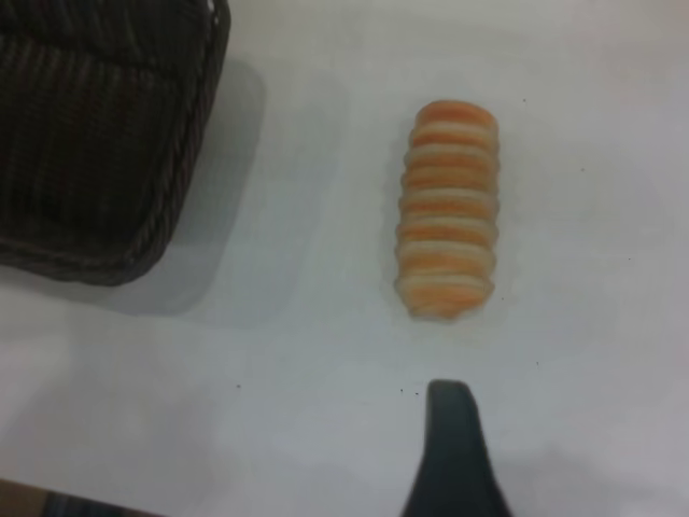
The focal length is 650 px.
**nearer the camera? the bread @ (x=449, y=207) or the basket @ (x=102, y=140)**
the bread

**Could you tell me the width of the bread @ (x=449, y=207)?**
around 2.4 inches

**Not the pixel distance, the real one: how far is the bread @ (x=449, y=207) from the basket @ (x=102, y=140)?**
around 10.1 inches

